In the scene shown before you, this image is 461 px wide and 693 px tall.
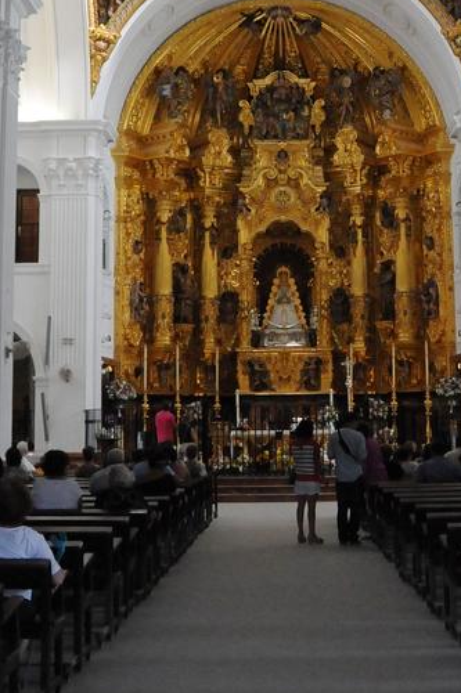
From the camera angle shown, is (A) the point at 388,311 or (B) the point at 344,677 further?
(A) the point at 388,311

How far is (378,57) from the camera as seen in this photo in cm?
2948

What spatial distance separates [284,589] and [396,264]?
19576 mm

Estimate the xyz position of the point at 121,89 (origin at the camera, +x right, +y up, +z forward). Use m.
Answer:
(-2.34, 5.47, 27.67)

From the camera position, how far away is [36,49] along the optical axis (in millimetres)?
26292

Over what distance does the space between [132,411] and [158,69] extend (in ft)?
25.1

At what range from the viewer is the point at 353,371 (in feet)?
97.9

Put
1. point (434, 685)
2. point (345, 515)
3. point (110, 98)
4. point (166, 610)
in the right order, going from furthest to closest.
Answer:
point (110, 98)
point (345, 515)
point (166, 610)
point (434, 685)

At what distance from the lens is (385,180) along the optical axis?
30.2 meters

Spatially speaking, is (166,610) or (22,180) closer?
(166,610)

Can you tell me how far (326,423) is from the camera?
28.4 m

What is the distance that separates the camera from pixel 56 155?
2650 cm

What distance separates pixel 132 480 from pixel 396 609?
3.09 metres

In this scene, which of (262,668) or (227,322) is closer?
(262,668)

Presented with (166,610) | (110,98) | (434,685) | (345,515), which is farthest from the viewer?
(110,98)

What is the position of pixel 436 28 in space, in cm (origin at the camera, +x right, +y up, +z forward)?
(418, 645, 2600)

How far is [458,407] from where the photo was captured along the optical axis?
27145 millimetres

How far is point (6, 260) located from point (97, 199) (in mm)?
9298

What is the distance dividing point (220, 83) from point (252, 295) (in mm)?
5021

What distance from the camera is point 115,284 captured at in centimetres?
2880

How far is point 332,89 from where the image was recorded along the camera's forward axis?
30.5 meters

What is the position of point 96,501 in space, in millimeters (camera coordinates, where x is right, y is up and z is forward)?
(-1124, -1287, 11384)

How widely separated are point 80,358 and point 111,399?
63.4 inches
